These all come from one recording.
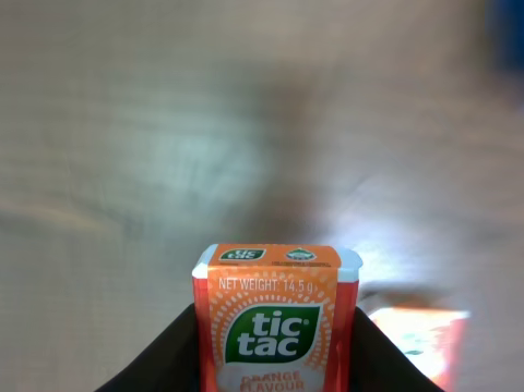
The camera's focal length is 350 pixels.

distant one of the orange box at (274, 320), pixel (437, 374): Pixel (437, 374)
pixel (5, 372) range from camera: 18.2 cm
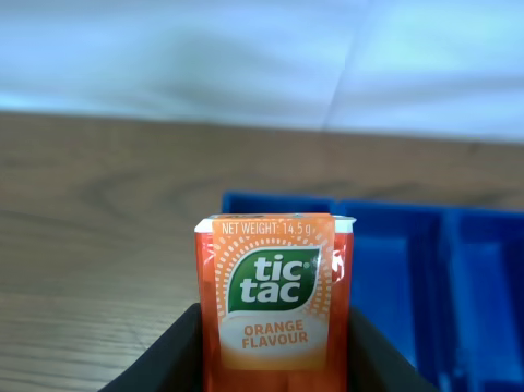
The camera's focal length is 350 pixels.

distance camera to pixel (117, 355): 31.9 cm
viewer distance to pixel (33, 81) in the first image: 16.5 cm
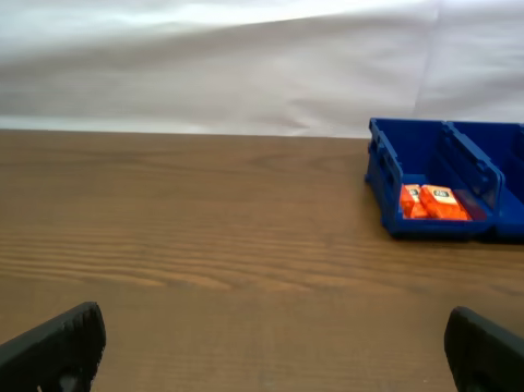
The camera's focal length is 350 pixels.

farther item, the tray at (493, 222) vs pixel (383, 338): The tray at (493, 222)
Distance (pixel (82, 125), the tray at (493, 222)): 62.5 cm
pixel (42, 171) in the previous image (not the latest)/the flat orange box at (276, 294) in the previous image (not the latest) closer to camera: The flat orange box at (276, 294) in the previous image (not the latest)
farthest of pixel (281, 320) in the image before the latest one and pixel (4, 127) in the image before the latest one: Pixel (4, 127) in the image before the latest one
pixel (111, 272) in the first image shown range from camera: 17.5 cm
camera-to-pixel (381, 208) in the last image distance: 42.6 cm
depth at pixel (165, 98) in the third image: 58.3 cm
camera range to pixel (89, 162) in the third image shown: 51.7 cm
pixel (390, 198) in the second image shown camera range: 39.4 cm
